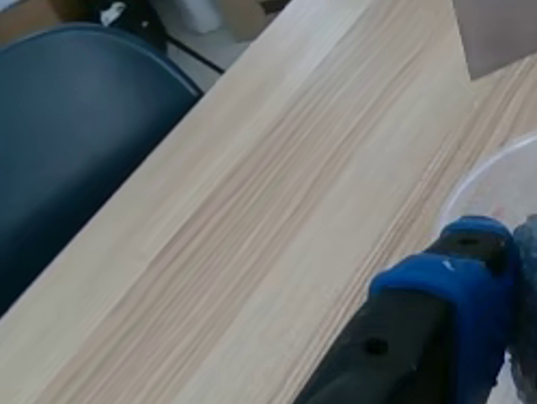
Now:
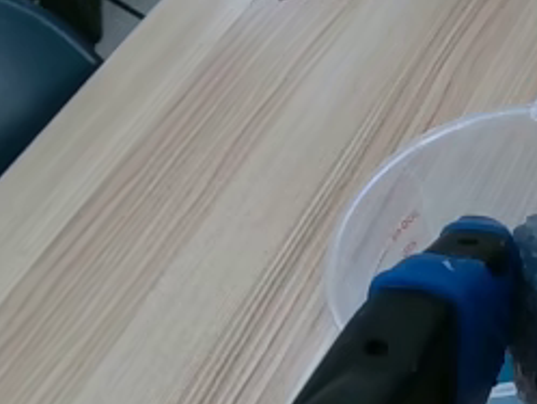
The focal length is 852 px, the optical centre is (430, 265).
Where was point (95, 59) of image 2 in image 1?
[197, 91]
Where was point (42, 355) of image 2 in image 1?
[159, 341]
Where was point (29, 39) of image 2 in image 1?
[140, 74]
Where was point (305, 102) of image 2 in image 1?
[389, 128]
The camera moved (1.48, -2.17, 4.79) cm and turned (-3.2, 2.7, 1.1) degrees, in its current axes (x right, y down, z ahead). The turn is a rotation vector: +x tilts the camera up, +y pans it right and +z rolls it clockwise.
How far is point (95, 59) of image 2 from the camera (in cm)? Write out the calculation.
Same point in image 1: (197, 91)
Lens distortion: small
With the camera's turn undone = (197, 91) rotated by (3.2, -2.7, -1.1) degrees = (146, 43)
Disparity in x = 146 - 95 = 51 px
Pixels from centre = 146 - 430 = -284 px
Depth = (focal length × move right - pixels from centre × move ahead) / disparity = (852 × 1.48 - (-284) × 4.79) / 51 = (1260.96 - (-1360.36)) / 51 = 2621.32 / 51 = 51.4 cm
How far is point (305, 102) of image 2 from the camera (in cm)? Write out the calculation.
Same point in image 1: (389, 128)
Lens distortion: small
With the camera's turn undone = (389, 128) rotated by (3.2, -2.7, -1.1) degrees = (345, 79)
Disparity in x = 345 - 305 = 40 px
Pixels from centre = 345 - 430 = -85 px
Depth = (focal length × move right - pixels from centre × move ahead) / disparity = (852 × 1.48 - (-85) × 4.79) / 40 = (1260.96 - (-407.15)) / 40 = 1668.11 / 40 = 41.7 cm
